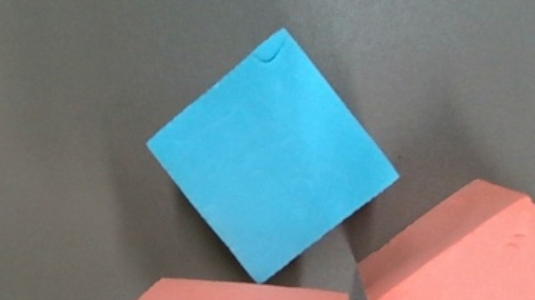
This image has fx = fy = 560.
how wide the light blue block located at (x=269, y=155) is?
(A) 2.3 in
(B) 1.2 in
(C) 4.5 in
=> (A)
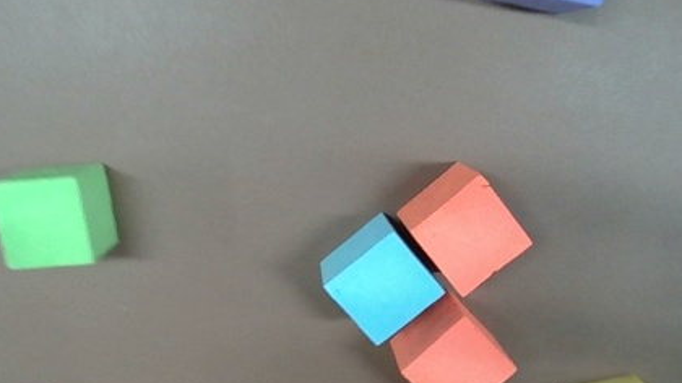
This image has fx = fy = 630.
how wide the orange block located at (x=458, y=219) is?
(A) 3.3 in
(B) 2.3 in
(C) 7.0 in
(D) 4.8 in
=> (B)
